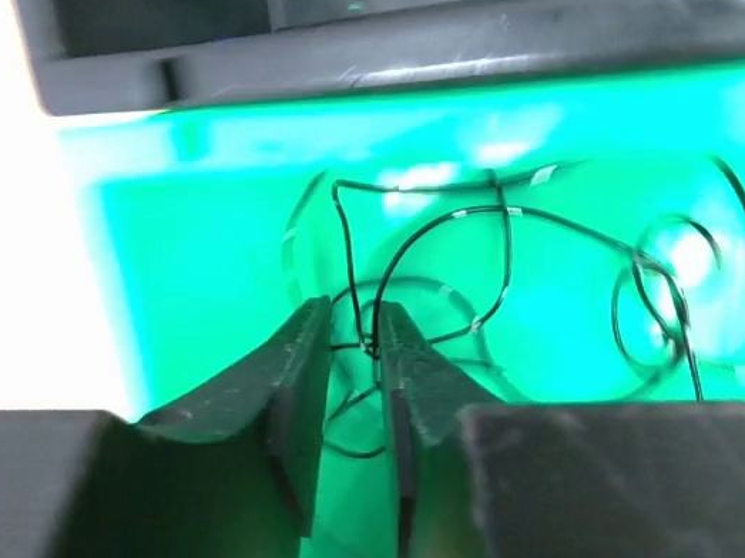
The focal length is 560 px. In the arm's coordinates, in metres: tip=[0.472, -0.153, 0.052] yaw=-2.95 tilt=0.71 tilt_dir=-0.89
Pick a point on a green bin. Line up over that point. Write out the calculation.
Green bin: pixel (158, 227)
Spot straight below the gripper: (383, 283)
Gap right in the image ≈ -0.027 m
Gap up in the image ≈ 0.029 m
Image right, in the arm's axes = (cos(yaw), sin(yaw)) = (cos(-2.95), sin(-2.95)) = (-0.982, -0.190)
Image up, in the arm's axes = (-sin(yaw), cos(yaw)) = (0.190, -0.982)
Move = gap right × image right + gap up × image up = -0.027 × (-0.982, -0.190) + 0.029 × (0.190, -0.982) = (0.032, -0.023) m
Target = tip + move = (0.472, -0.153) + (0.032, -0.023) = (0.504, -0.176) m
Length of the move = √(0.032² + (-0.023)²) = 0.039 m
Lined up before the move (within 0.02 m)? 0.039 ≥ 0.02, so no
